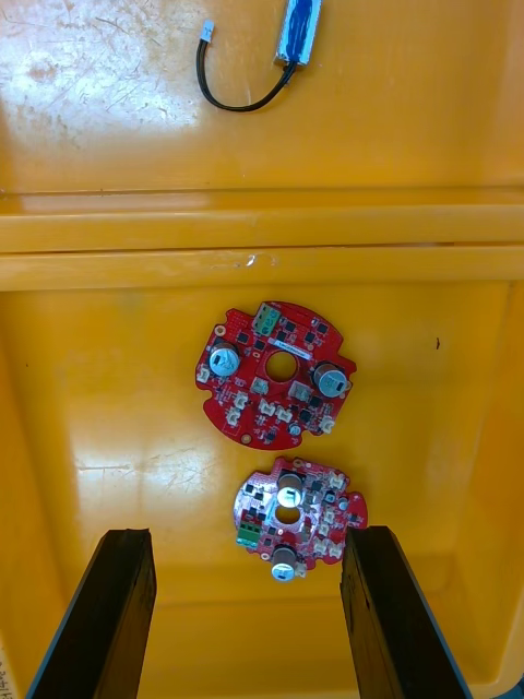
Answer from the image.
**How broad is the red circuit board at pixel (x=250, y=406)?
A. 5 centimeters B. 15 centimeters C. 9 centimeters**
C. 9 centimeters

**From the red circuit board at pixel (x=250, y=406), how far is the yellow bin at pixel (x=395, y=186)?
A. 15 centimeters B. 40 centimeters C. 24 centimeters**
A. 15 centimeters

